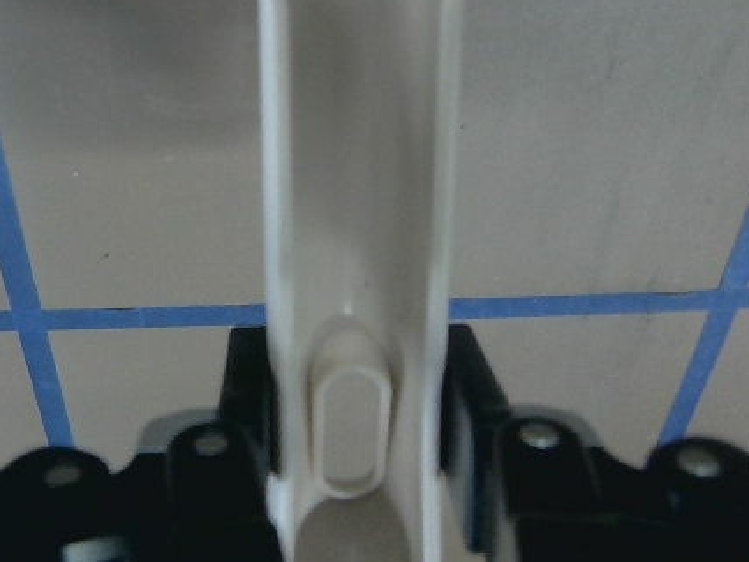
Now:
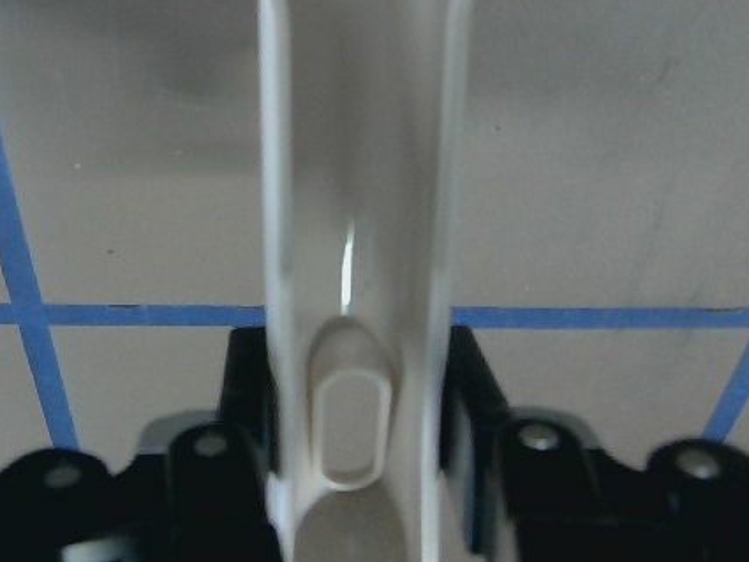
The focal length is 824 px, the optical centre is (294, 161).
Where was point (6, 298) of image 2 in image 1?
[6, 305]
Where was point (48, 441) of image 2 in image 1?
[47, 444]
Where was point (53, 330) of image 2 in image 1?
[52, 335]
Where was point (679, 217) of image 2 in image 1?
[632, 206]
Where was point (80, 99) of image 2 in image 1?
[77, 110]
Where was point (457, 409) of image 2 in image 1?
on the gripper
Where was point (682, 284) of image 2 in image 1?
[640, 270]
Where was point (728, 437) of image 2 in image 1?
[694, 420]
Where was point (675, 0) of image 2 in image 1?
[616, 5]
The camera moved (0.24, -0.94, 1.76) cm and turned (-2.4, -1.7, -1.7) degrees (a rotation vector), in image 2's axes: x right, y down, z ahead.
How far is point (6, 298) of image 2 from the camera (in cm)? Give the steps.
Match in image 1: (6, 305)
Lens distortion: small
Without the rotation = (6, 305) rotated by (2.4, 1.7, 1.7) degrees = (31, 260)
Disparity in y = 260 - 298 = -38 px
Pixels from centre = 260 - 161 = 99 px
Depth = (focal length * move down - pixels from centre * move ahead) / disparity = (824 * (-0.94) - 99 * 1.76) / (-38) = (-774.56 - 174.24) / (-38) = -948.8 / (-38) = 25.0 cm
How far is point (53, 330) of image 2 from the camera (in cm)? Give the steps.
Match in image 1: (52, 335)
Lens distortion: small
Without the rotation = (52, 335) rotated by (2.4, 1.7, 1.7) degrees = (76, 291)
Disparity in y = 291 - 330 = -39 px
Pixels from centre = 291 - 161 = 130 px
Depth = (focal length * move down - pixels from centre * move ahead) / disparity = (824 * (-0.94) - 130 * 1.76) / (-39) = (-774.56 - 228.8) / (-39) = -1003.36 / (-39) = 25.7 cm
